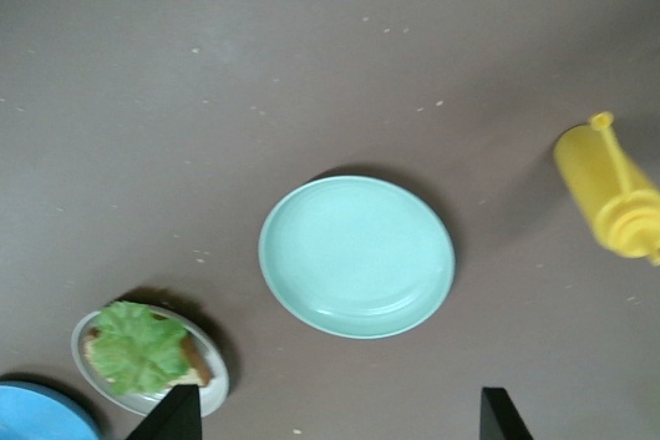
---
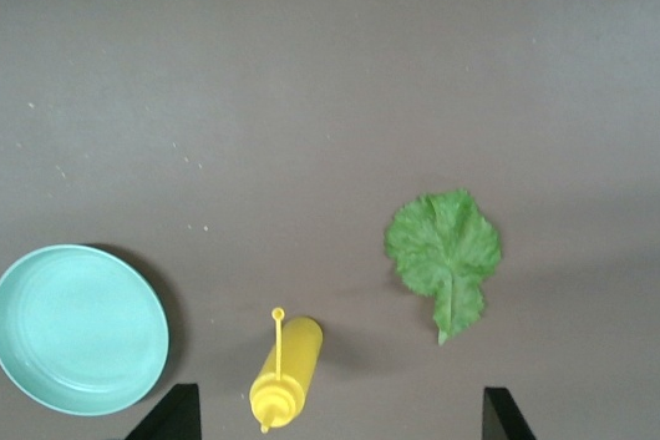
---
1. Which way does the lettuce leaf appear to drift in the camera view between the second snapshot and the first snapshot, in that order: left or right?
left
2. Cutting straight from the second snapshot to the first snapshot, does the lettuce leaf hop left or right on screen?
left
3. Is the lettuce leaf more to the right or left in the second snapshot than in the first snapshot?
right
